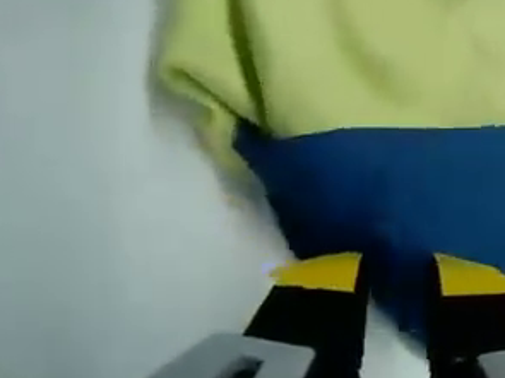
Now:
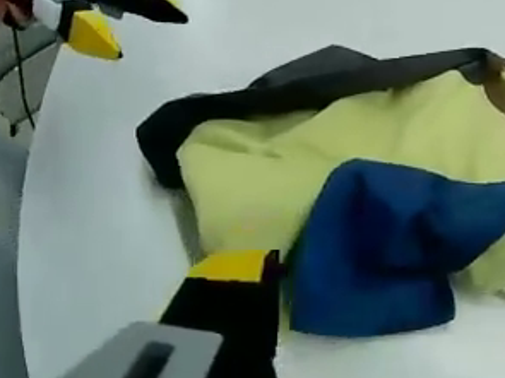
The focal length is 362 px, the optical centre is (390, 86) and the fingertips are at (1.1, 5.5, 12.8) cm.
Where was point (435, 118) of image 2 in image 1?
[481, 19]
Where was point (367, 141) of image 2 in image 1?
[409, 10]
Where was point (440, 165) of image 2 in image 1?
[477, 66]
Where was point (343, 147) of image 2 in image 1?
[383, 6]
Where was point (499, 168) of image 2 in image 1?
out of view
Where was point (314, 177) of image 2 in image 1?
[342, 22]
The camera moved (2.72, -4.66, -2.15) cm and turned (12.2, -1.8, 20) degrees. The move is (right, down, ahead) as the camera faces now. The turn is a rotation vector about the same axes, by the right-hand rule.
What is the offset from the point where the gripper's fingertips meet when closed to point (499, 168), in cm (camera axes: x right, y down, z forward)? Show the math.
Same point in image 1: out of view, so can't triangulate
Depth ≈ 25.1 cm
Right of the camera ≈ 7.9 cm
Down from the camera ≈ 6.0 cm
Offset = (right, down, depth) - fingertips = (7.9, 6.0, 25.1) - (1.1, 5.5, 12.8) = (6.8, 0.5, 12.3) cm
Between the fingers? no
